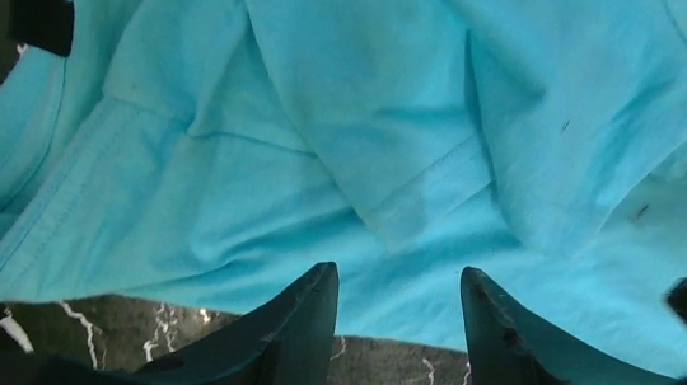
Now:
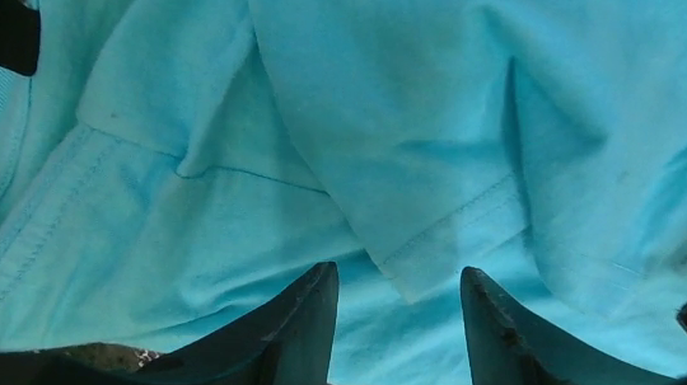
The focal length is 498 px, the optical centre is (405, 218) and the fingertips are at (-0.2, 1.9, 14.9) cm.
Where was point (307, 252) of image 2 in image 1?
[300, 208]
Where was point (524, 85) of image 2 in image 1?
[478, 53]
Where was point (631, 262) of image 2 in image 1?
[586, 209]
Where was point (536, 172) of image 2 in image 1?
[492, 127]
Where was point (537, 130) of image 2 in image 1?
[490, 90]
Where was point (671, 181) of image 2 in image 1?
[615, 135]
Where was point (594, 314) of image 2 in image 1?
[555, 255]
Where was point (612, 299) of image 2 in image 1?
[572, 243]
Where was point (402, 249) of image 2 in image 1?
[383, 204]
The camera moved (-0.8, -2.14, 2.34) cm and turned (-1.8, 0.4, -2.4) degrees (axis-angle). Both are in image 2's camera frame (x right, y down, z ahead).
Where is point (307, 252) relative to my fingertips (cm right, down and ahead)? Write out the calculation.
In image 1: (300, 208)
Lens distortion: small
Without the rotation = (300, 208) rotated by (1.8, -0.4, 2.4) degrees = (297, 188)
Disparity in y = 188 - 252 = -64 px
Pixels from centre = 188 - 218 = -30 px
Depth = (focal length * move down - pixels from centre * move ahead) / disparity = (498 * (-2.14) - (-30) * 2.34) / (-64) = (-1065.72 - (-70.2)) / (-64) = -995.52 / (-64) = 15.6 cm
Right of the camera = (x - centre x) * depth / focal length = (307 - 405) * 15.6 / 498 = -3.1 cm
Down from the camera = (y - centre y) * depth / focal length = (252 - 218) * 15.6 / 498 = 1.1 cm
Offset = (right, down, depth) - fingertips = (-3.1, 1.1, 15.6) - (-0.2, 1.9, 14.9) = (-2.9, -0.8, 0.7) cm
Between the fingers? maybe
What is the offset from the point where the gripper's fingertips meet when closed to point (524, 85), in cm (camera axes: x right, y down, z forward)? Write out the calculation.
In image 1: (478, 53)
Lens distortion: small
Without the rotation = (478, 53) rotated by (1.8, -0.4, 2.4) degrees = (482, 39)
Disparity in y = 39 - 85 = -46 px
Pixels from centre = 39 - 218 = -179 px
Depth = (focal length * move down - pixels from centre * move ahead) / disparity = (498 * (-2.14) - (-179) * 2.34) / (-46) = (-1065.72 - (-418.86)) / (-46) = -646.86 / (-46) = 14.1 cm
Right of the camera = (x - centre x) * depth / focal length = (524 - 405) * 14.1 / 498 = 3.4 cm
Down from the camera = (y - centre y) * depth / focal length = (85 - 218) * 14.1 / 498 = -3.8 cm
Offset = (right, down, depth) - fingertips = (3.4, -3.8, 14.1) - (-0.2, 1.9, 14.9) = (3.6, -5.7, -0.8) cm
Between the fingers? no
